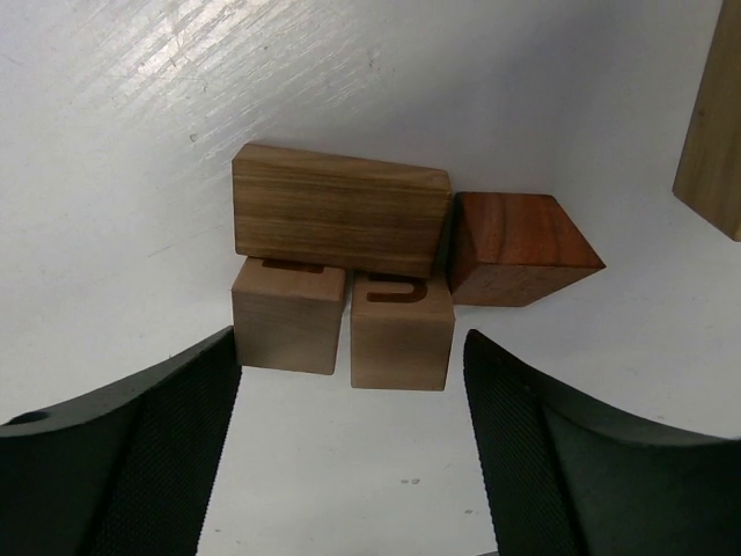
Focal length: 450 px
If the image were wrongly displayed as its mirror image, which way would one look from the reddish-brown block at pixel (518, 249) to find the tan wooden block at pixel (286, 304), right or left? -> Right.
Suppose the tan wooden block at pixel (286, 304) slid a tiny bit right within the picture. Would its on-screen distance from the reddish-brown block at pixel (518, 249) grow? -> No.
